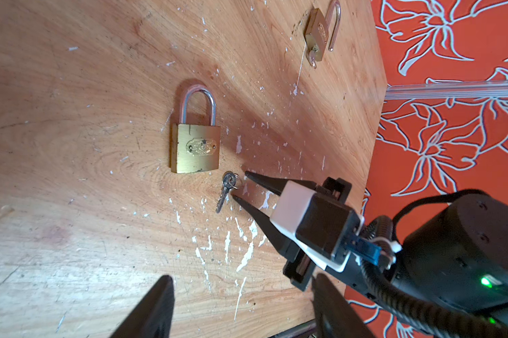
Operator: Would the gripper have to move left or right to meet the brass padlock at (194,139)?
Robot: Left
Operator: What lateral and vertical jog brings the TCP onto the line toward the steel shackle at (196,89)? Roughly is fine.
Robot: Left: 4 centimeters / up: 5 centimeters
Operator: Along the tool's pointing axis, how far past the tip is the brass padlock at (194,139)? Roughly is fine.
Robot: About 12 centimeters
Operator: What is the forward (approach-axis) distance from the jaw tips to the key at (230,177)? Roughly is fine.
Robot: About 16 centimeters
Operator: Sideways, where's the key at (230,177) compared to the fingertips? Roughly is fine.
Robot: Left: 1 centimeter
